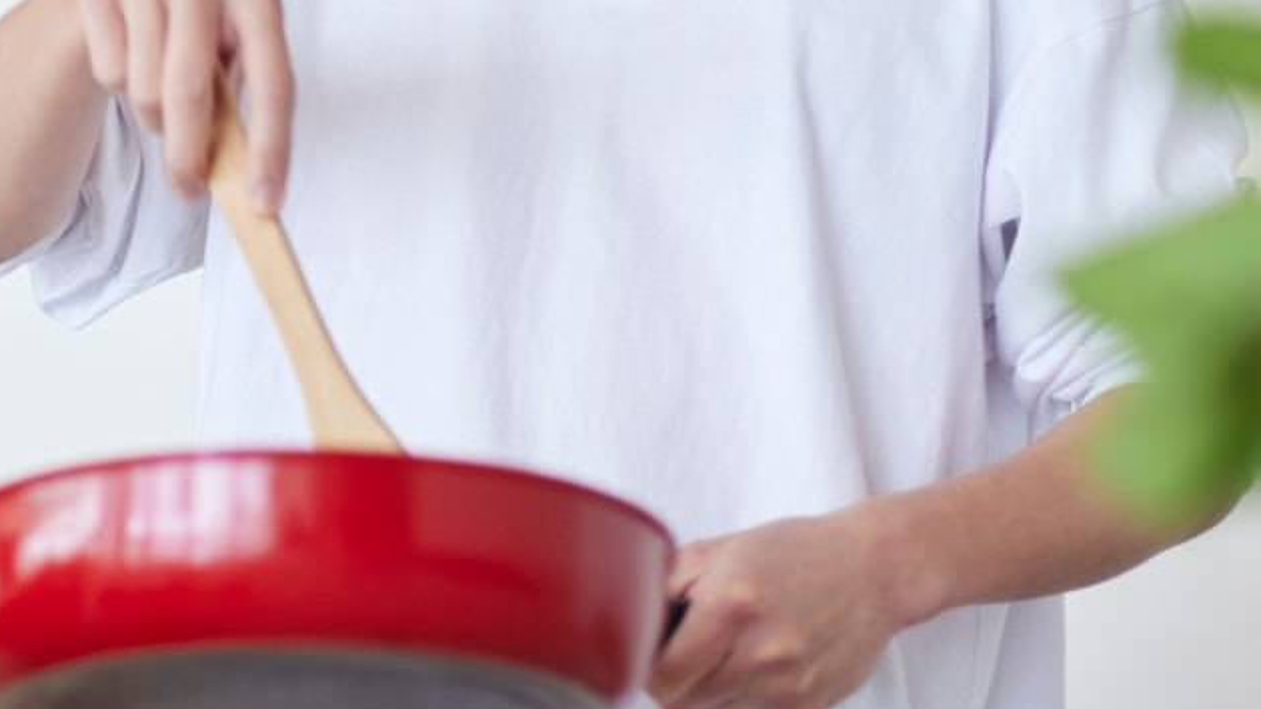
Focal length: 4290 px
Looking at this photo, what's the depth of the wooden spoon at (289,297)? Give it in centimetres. Estimated at 176.2cm.
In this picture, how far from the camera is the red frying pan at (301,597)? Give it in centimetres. That's 146.6cm.
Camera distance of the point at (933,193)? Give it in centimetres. Maybe 221.7cm.
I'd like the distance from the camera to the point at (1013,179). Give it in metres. Roughly 2.210m from the viewpoint.
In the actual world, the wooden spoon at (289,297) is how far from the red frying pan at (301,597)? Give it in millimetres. Estimated: 312mm.
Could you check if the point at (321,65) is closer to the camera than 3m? Yes.
